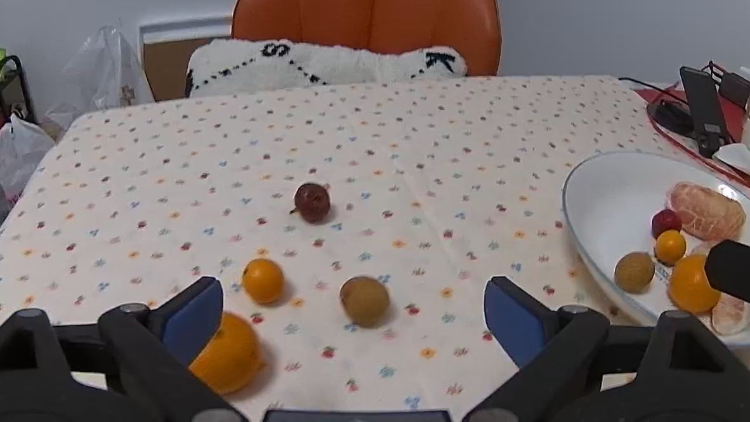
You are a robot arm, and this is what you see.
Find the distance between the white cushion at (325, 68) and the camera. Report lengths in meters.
About 0.744m.
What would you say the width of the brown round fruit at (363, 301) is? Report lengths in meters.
About 0.026m.
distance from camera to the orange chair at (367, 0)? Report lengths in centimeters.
About 81.5cm.
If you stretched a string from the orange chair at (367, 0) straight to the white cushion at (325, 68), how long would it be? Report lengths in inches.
About 6.8in.
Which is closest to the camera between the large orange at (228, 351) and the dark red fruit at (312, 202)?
The large orange.
